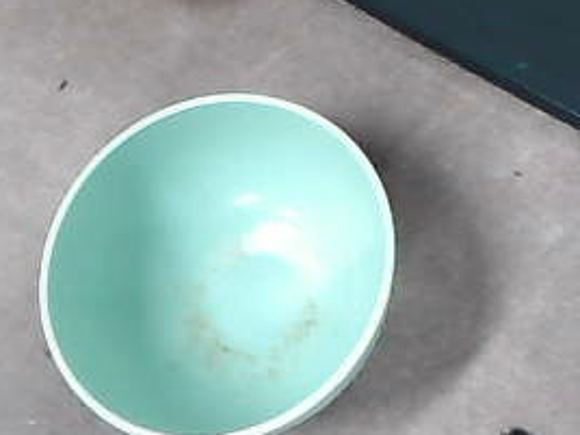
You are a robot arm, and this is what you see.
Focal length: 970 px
The estimated depth of point (165, 128) from the camera is 33.1 cm.
Point (468, 189) lies at roughly 35.7 cm from the camera.
The image puts point (438, 109) at a depth of 37.1 cm.
The 3D distance between point (11, 336) and point (438, 278) comes to 16.9 cm.
The camera depth at point (438, 278) is 34.8 cm.
The z-distance from the camera to point (232, 70) is 40.2 cm.
The depth of point (3, 163) is 41.4 cm.
Looking through the camera, point (11, 336) is about 38.3 cm away.
